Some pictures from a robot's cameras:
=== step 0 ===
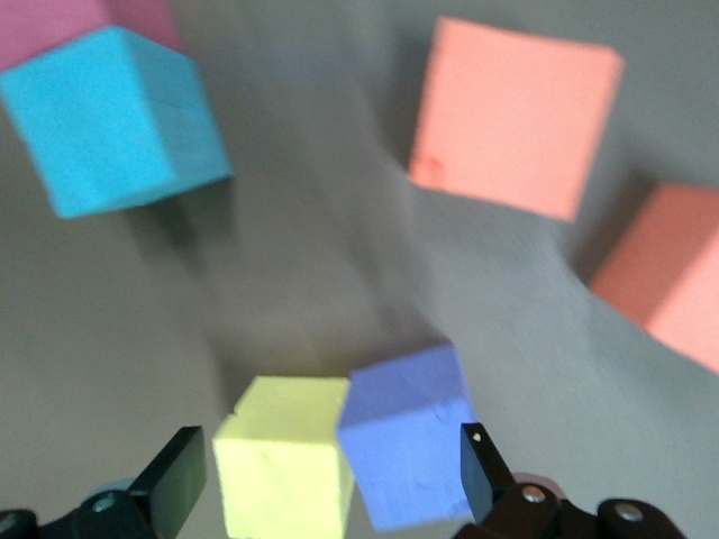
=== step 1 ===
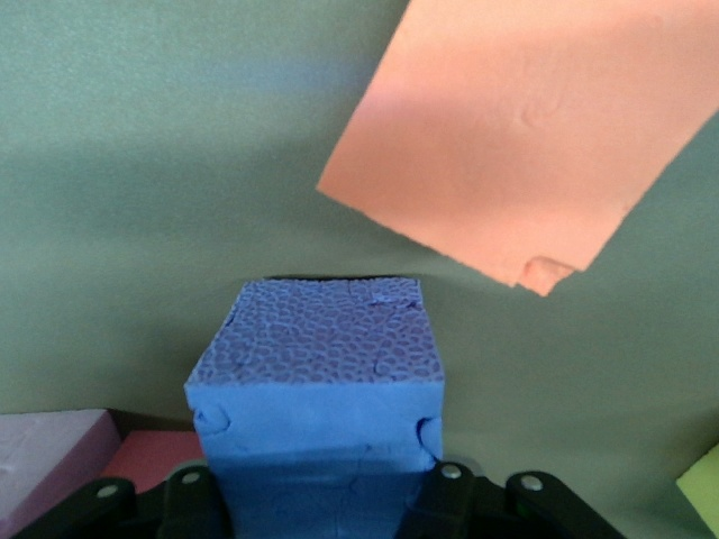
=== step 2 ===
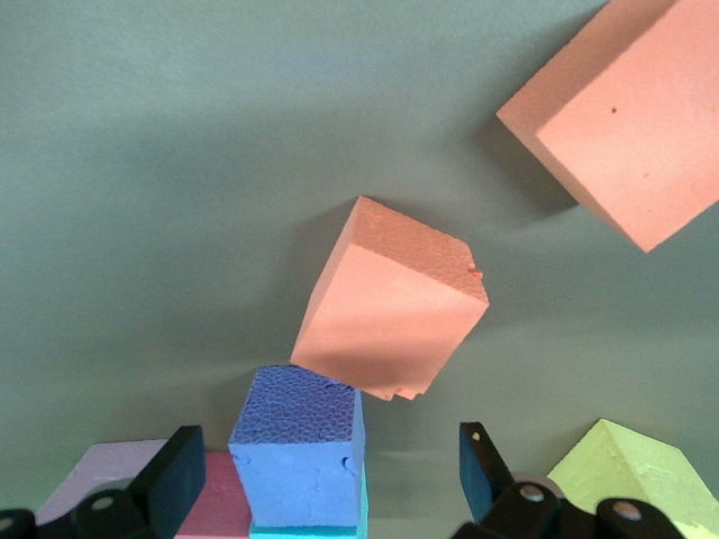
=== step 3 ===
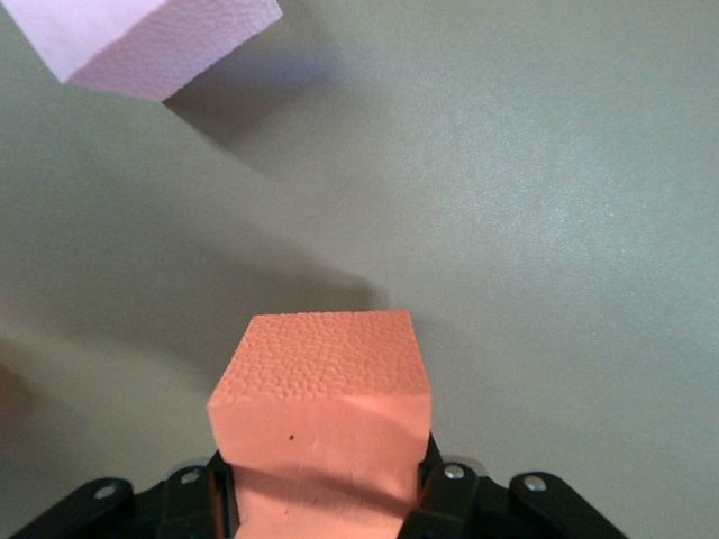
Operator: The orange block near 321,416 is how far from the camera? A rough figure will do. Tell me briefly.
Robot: 11 cm from the camera.
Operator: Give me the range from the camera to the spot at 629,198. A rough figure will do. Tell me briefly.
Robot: Close to 18 cm.
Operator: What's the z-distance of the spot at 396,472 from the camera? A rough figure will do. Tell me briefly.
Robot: 12 cm from the camera.
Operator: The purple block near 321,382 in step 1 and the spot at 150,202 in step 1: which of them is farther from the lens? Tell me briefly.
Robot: Farther: the spot at 150,202 in step 1
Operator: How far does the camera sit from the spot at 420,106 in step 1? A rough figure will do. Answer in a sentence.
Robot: I'd say 8 cm.
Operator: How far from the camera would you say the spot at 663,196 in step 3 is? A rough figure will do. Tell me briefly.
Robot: Around 18 cm.
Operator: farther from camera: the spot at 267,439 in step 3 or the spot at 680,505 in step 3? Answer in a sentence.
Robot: The spot at 680,505 in step 3 is further away.
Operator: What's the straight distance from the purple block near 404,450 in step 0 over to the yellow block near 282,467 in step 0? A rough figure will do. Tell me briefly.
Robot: Straight line: 6 cm.
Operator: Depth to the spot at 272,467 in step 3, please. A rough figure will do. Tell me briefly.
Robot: Roughly 12 cm from the viewpoint.
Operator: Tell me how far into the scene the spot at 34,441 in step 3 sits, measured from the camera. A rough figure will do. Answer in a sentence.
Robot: I'd say 22 cm.
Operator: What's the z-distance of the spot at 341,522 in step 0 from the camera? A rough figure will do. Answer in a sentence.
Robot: It's roughly 21 cm from the lens.
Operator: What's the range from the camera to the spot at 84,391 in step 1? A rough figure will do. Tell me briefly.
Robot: Somewhere near 19 cm.
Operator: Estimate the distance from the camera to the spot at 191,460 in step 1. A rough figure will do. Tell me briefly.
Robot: About 17 cm.
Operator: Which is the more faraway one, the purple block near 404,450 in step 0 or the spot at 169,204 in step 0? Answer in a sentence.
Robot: The spot at 169,204 in step 0 is further.
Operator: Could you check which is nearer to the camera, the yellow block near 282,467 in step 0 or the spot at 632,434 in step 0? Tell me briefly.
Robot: Going with the yellow block near 282,467 in step 0.
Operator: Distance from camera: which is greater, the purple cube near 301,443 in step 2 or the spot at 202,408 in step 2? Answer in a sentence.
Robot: The farther one is the spot at 202,408 in step 2.
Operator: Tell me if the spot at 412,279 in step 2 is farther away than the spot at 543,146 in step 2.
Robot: yep
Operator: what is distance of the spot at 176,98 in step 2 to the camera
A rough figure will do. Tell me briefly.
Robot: About 19 cm from the camera.
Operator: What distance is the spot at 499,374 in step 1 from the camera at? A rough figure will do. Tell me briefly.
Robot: Estimated at 17 cm.
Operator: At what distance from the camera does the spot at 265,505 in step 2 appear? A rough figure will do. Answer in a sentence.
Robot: It's 23 cm away.
